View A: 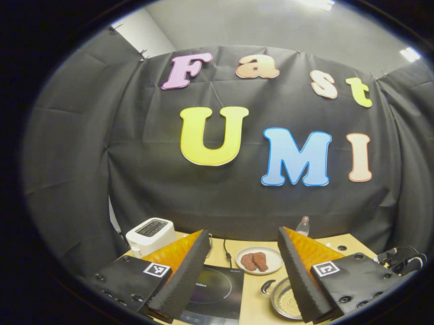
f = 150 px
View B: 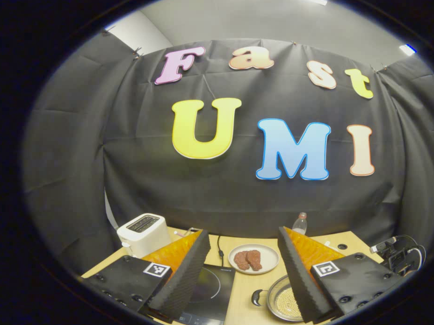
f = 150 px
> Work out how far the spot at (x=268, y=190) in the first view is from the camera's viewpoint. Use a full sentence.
As far as I can tell, the spot at (x=268, y=190) in the first view is 669 millimeters from the camera.
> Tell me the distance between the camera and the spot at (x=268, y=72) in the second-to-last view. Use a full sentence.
The estimated depth of the spot at (x=268, y=72) in the second-to-last view from the camera is 677 millimeters.
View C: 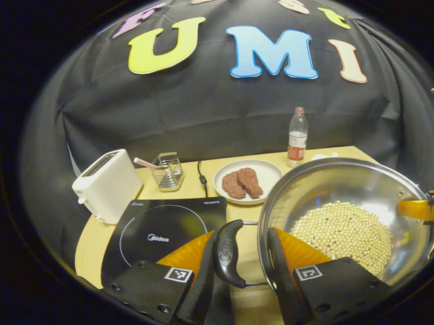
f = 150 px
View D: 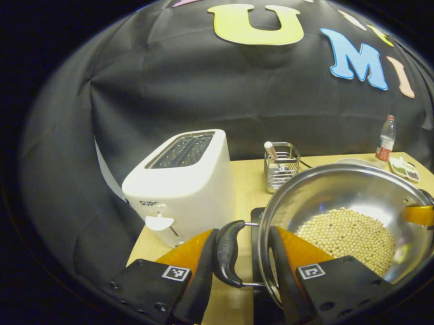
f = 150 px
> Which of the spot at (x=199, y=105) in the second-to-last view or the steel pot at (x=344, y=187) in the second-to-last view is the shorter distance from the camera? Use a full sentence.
Weighing the spot at (x=199, y=105) in the second-to-last view against the steel pot at (x=344, y=187) in the second-to-last view for camera distance, the nearer is the steel pot at (x=344, y=187) in the second-to-last view.
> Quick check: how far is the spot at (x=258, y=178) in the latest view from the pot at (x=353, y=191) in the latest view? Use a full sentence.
Between the spot at (x=258, y=178) in the latest view and the pot at (x=353, y=191) in the latest view, the distance is 280 millimeters.
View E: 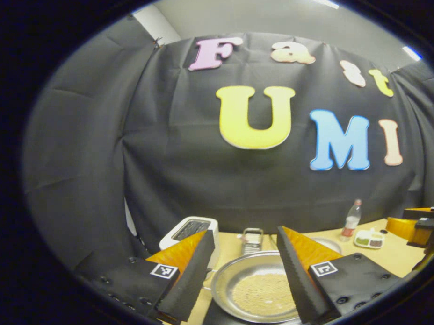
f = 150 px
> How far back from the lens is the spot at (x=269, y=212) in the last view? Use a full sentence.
The spot at (x=269, y=212) in the last view appears at a camera distance of 617 millimeters.
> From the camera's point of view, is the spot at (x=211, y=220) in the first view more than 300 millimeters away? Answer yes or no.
Yes
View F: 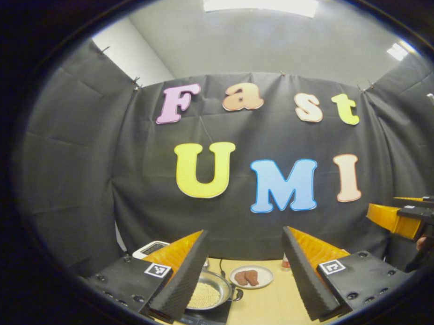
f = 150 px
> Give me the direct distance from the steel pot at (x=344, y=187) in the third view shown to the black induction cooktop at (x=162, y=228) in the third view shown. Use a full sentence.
The straight-line distance between the steel pot at (x=344, y=187) in the third view shown and the black induction cooktop at (x=162, y=228) in the third view shown is 370 millimeters.
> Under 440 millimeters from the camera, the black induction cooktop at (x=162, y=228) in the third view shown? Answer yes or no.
Yes
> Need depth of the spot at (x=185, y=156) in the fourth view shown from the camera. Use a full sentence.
The spot at (x=185, y=156) in the fourth view shown has a depth from the camera of 237 millimeters.
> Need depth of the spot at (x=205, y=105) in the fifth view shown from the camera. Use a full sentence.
The depth of the spot at (x=205, y=105) in the fifth view shown is 632 millimeters.
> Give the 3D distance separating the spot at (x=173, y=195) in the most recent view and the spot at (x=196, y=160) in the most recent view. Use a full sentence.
Taking depth into account, the spot at (x=173, y=195) in the most recent view and the spot at (x=196, y=160) in the most recent view are 263 millimeters apart.
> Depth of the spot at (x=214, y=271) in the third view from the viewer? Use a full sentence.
The camera sees the spot at (x=214, y=271) in the third view at a depth of 85 millimeters.
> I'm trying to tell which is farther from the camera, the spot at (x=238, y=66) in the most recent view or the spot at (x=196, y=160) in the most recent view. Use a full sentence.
Of the pair the spot at (x=238, y=66) in the most recent view and the spot at (x=196, y=160) in the most recent view, the one farther out is the spot at (x=238, y=66) in the most recent view.
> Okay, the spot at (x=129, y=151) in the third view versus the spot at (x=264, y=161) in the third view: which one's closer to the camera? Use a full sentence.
The spot at (x=129, y=151) in the third view and the spot at (x=264, y=161) in the third view differ in depth, and the closer of them is the spot at (x=264, y=161) in the third view.
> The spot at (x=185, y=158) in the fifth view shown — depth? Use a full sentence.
Along the camera's viewing axis, the spot at (x=185, y=158) in the fifth view shown is 657 millimeters out.
